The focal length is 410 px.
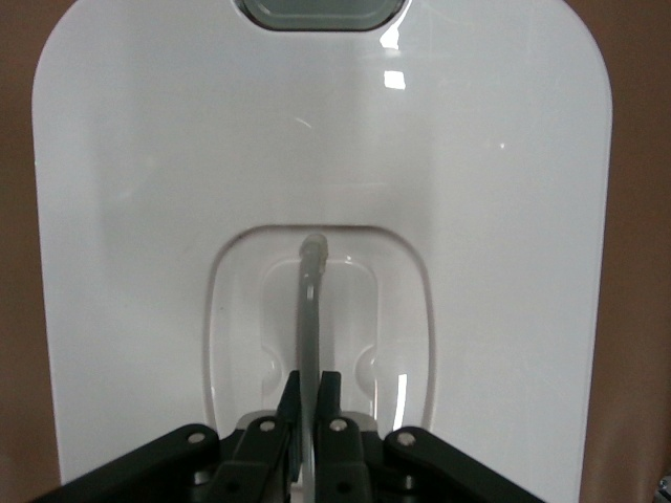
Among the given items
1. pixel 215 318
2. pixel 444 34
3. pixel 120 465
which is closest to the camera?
pixel 120 465

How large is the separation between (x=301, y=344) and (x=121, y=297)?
7.8 centimetres

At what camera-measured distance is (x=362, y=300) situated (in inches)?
6.47

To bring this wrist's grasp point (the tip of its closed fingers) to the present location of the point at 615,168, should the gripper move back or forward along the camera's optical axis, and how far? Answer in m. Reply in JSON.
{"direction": "forward", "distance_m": 0.022}

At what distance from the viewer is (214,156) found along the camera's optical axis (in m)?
0.158

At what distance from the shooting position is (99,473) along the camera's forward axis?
0.097m

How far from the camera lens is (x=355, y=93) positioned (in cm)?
15.1

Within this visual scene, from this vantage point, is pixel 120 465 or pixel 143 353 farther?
pixel 143 353

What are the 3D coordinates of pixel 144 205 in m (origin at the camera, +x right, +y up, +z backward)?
(-0.077, 0.020, -0.161)

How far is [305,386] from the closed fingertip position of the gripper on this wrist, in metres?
0.027

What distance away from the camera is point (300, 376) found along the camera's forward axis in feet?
0.480

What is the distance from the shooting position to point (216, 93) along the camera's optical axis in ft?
0.503

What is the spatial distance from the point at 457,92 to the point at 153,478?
154mm

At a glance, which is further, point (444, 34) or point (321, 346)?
point (321, 346)

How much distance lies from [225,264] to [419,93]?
0.100 metres

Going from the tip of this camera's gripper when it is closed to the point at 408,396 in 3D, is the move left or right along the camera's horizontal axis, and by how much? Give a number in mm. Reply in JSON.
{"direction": "right", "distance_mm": 39}

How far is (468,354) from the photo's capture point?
0.164 m

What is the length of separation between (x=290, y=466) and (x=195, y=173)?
0.111m

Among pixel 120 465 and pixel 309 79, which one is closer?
pixel 120 465

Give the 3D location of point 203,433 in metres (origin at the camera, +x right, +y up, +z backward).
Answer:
(-0.037, -0.049, -0.111)

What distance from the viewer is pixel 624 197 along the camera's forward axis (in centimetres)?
18.8

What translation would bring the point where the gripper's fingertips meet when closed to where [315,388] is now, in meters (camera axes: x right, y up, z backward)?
(0.002, 0.015, 0.020)

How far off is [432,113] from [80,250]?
149mm

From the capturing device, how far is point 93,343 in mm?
169

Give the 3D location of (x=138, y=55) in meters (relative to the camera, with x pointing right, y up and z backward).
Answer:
(-0.075, 0.075, -0.151)

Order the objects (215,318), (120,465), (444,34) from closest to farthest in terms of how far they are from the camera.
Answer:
(120,465)
(444,34)
(215,318)

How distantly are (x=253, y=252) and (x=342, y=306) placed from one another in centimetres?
4.2
